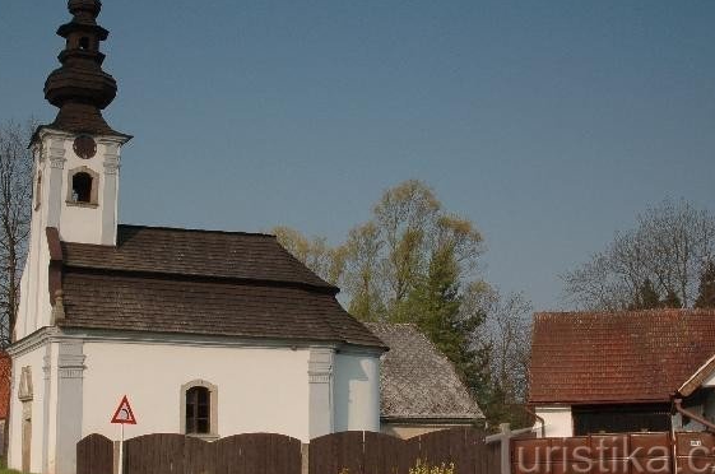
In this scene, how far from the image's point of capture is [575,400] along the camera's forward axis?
30489 mm

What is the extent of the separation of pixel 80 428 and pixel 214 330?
4.80 meters

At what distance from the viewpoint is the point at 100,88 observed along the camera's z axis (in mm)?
37208

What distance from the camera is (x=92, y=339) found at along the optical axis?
32.9 metres

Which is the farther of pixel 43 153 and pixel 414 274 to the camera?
pixel 414 274

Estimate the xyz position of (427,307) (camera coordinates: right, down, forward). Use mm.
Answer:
(3536, 3571, 58247)

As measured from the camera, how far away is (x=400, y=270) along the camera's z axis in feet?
201

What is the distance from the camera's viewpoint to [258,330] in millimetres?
34932

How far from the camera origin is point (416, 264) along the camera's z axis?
61199mm

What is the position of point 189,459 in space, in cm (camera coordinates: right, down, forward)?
(-454, 600, 3103)

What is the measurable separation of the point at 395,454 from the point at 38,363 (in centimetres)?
1132

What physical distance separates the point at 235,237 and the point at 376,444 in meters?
10.2

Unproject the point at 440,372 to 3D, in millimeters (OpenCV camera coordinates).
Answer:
(3292, 5398, 45905)

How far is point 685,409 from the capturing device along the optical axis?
1160 inches

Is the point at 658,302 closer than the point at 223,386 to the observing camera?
No

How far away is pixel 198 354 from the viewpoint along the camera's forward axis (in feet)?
112

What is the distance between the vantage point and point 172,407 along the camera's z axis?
33.8 metres

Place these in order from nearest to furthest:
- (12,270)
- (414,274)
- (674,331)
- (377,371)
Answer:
1. (674,331)
2. (377,371)
3. (12,270)
4. (414,274)

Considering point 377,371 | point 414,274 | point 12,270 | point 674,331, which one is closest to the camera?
point 674,331

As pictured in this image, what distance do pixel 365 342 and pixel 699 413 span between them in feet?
37.0

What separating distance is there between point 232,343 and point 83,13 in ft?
39.4

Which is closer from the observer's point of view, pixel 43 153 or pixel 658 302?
pixel 43 153

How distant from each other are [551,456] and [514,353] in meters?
41.1
